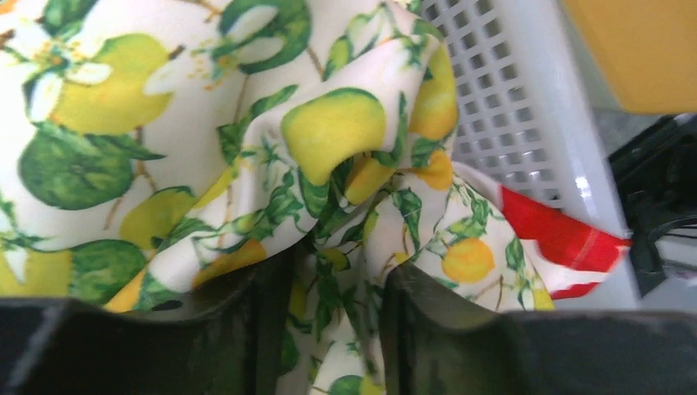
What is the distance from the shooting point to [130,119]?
0.078 metres

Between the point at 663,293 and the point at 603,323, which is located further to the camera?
the point at 663,293

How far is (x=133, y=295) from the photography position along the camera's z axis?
0.274ft

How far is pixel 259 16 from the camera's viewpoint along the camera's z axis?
82mm

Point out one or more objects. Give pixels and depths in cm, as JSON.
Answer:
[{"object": "red floral garment", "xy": [567, 239], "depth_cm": 15.6}]

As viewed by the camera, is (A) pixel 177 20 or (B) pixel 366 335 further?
(B) pixel 366 335

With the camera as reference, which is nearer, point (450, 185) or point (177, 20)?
point (177, 20)

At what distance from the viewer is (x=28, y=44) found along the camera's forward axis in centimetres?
7.3

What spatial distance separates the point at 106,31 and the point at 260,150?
0.131ft

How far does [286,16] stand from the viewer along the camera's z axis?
0.085 m

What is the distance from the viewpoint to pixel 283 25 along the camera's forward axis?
0.085m

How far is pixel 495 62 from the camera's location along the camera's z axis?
0.543 ft

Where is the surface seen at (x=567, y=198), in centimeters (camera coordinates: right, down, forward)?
(10.2, -0.1, 16.2)

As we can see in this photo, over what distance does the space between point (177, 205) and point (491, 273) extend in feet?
0.330

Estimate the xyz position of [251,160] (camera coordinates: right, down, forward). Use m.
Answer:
(-0.023, -0.010, 0.087)

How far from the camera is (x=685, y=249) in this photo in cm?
32.0

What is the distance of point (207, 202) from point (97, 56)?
39 mm

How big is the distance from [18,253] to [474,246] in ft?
0.410
